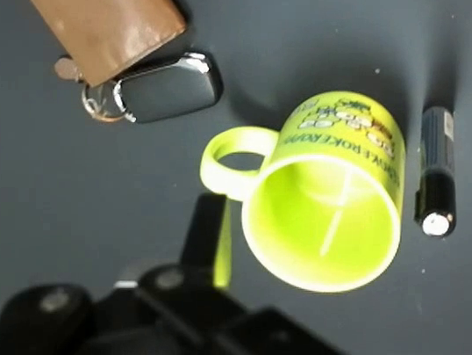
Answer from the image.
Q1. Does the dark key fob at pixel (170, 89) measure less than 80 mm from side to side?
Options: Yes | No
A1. Yes

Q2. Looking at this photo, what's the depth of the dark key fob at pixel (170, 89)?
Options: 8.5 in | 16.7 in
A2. 16.7 in

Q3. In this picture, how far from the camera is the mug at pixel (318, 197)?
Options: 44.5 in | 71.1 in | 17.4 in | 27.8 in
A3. 17.4 in

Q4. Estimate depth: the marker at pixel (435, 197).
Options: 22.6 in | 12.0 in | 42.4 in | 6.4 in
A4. 12.0 in

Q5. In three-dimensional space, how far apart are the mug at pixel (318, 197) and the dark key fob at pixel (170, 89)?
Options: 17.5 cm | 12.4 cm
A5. 12.4 cm

